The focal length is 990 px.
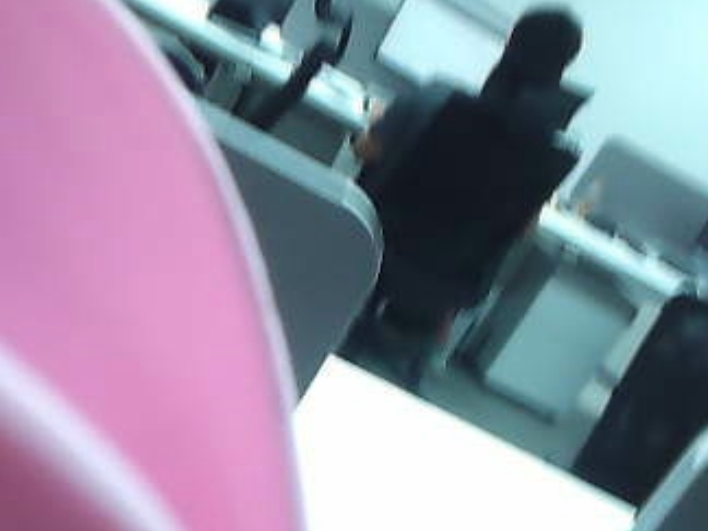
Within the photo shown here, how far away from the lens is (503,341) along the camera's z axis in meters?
4.680

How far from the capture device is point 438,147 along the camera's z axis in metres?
3.421

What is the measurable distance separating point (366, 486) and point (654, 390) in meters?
1.319

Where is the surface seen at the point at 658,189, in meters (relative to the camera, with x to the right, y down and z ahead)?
(1.429, -0.357, 4.892)

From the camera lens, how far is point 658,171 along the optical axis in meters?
4.887

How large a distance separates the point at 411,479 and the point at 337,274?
68.9 centimetres

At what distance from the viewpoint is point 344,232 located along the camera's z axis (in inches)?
20.11

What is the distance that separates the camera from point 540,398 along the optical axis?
15.523 feet

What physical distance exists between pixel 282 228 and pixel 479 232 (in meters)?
3.104

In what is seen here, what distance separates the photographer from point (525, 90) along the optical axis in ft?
10.300

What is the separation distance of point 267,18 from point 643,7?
186.9cm

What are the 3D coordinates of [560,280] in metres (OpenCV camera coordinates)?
(0.926, 0.072, 4.606)

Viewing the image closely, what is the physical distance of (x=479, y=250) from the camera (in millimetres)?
3634

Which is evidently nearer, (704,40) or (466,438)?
(466,438)

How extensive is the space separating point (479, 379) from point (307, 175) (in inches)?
169.72

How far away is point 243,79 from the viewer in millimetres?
4083

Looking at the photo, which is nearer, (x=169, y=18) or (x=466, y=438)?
(x=466, y=438)

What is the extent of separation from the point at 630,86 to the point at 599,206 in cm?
60.6

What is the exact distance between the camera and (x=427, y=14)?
4241mm

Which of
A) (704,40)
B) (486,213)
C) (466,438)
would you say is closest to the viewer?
(466,438)

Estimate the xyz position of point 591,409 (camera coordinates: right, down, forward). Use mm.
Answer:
(1118, 687, 4833)

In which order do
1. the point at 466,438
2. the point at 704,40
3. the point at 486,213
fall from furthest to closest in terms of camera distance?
the point at 704,40
the point at 486,213
the point at 466,438
